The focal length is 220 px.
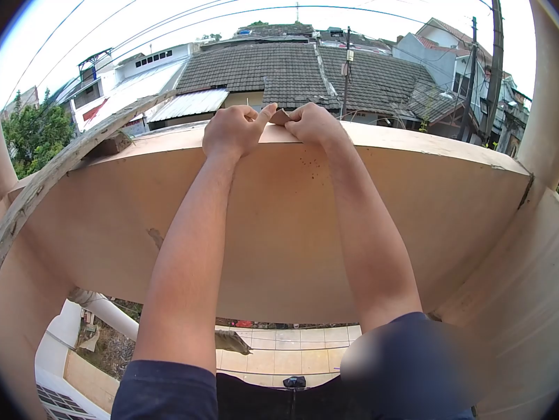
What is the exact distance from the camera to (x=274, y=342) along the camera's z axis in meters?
2.99

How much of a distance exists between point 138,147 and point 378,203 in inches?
20.61

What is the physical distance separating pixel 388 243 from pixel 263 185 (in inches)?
10.15

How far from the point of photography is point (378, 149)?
1.187 feet

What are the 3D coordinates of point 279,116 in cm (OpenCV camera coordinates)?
(-0.1, -19.3, 41.5)

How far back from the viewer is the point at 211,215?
10.00 inches

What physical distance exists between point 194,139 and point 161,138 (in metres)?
0.13

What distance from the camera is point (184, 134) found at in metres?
0.45

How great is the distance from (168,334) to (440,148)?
58.0 cm

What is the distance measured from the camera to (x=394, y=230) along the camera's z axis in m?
0.26

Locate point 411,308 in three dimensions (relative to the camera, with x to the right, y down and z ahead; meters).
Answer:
(0.169, 0.127, 0.217)

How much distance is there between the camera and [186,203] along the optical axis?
0.856ft

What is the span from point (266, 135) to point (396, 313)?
386mm

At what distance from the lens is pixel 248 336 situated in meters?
3.23

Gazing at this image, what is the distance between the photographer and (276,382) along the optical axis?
229.7 cm

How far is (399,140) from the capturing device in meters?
0.39

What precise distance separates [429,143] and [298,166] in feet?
1.06

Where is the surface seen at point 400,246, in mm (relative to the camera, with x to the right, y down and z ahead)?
(161, 49, 252)
